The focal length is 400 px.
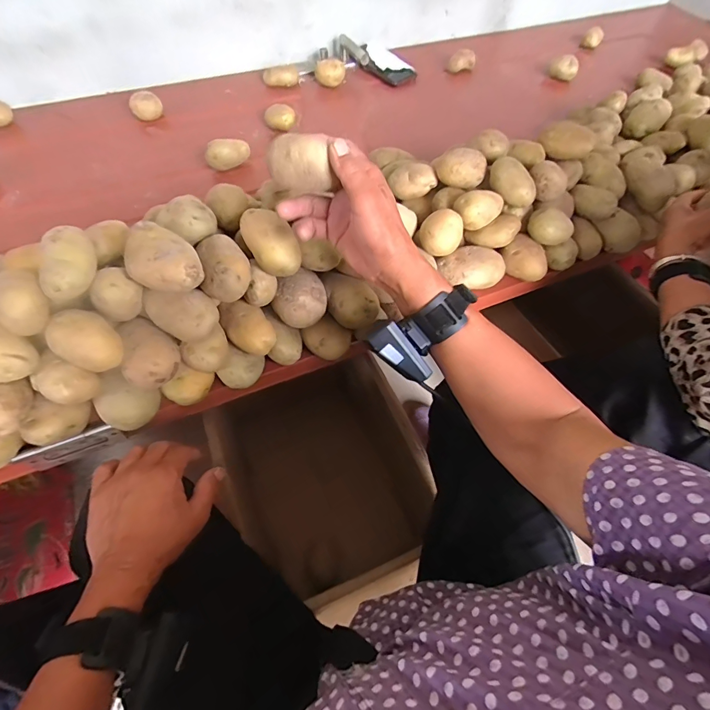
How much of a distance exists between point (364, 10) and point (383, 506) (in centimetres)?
109.2

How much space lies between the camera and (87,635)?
0.274 meters

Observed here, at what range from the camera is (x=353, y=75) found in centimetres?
90.9

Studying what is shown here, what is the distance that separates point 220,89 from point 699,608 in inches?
42.29

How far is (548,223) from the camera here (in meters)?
0.536

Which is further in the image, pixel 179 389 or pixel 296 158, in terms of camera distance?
pixel 179 389

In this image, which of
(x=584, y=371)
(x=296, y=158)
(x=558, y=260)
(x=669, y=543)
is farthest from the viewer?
(x=558, y=260)

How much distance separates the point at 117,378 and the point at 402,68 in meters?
0.907

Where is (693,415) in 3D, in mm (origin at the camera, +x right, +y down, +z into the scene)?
(354, 63, 414)

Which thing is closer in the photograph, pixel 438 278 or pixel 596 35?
pixel 438 278

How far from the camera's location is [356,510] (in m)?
0.785

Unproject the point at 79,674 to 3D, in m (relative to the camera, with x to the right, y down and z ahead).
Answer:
(-0.181, 0.210, 0.260)

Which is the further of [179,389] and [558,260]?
[558,260]

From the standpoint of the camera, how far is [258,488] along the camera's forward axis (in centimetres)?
79.1

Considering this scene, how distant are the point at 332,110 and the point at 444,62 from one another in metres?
0.313

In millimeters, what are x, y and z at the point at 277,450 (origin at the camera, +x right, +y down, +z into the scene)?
(-159, 197, 819)

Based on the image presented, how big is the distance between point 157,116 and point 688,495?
1.013m

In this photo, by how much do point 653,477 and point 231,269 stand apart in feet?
1.226

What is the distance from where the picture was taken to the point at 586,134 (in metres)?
0.556

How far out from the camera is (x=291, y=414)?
2.729ft

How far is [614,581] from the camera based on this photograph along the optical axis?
0.727ft

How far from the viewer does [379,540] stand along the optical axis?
75.7 cm

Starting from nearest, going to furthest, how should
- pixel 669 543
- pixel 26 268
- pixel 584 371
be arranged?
pixel 669 543, pixel 26 268, pixel 584 371
